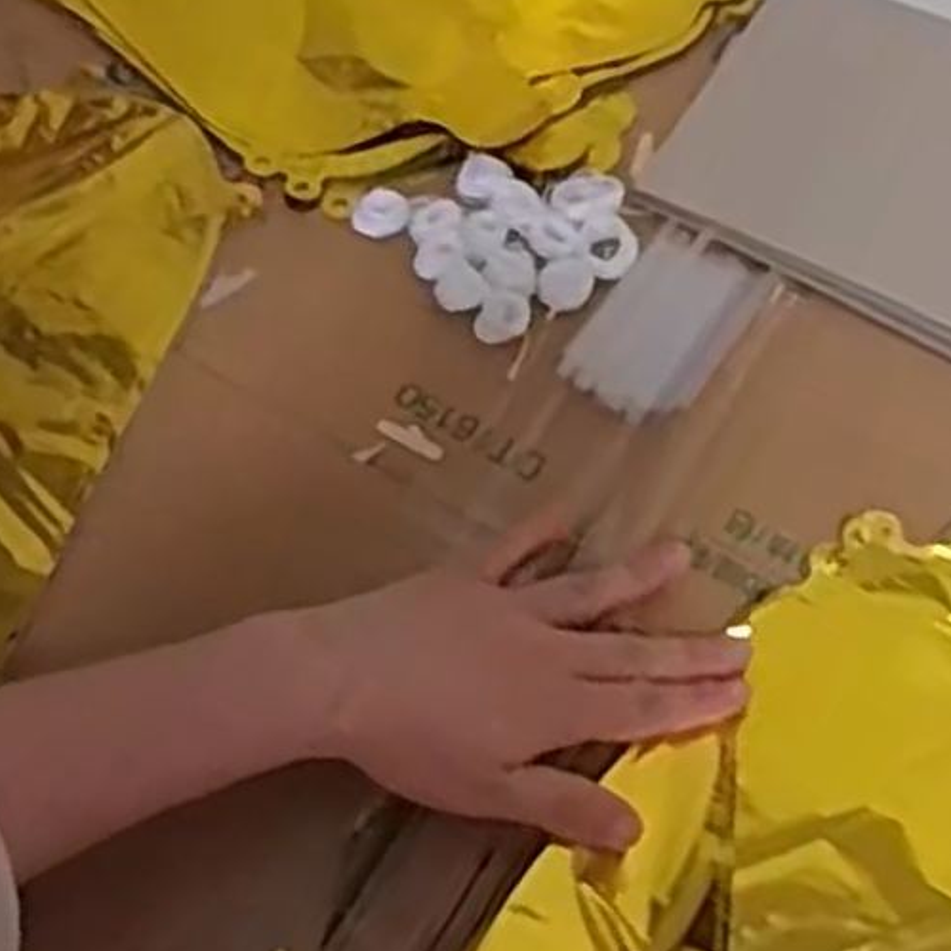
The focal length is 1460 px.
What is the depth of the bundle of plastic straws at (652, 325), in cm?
56.9
